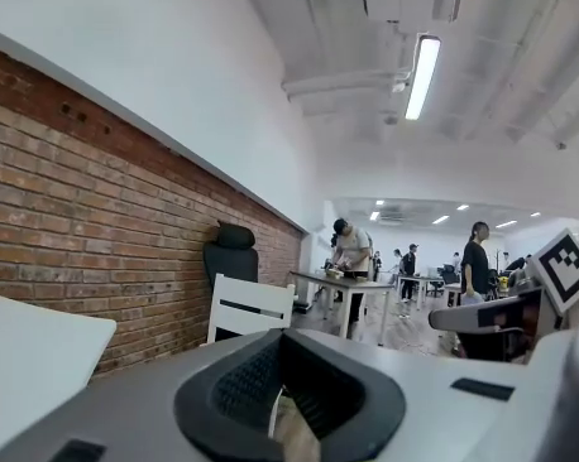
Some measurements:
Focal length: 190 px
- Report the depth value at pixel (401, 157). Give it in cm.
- 293.9 centimetres.
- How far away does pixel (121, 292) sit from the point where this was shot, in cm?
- 62.2 centimetres.
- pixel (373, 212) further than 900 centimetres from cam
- Nope.
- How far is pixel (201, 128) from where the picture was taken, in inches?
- 33.5 inches.
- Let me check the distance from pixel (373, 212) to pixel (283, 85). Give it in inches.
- 190.0 inches.
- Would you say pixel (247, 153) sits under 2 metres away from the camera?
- Yep.
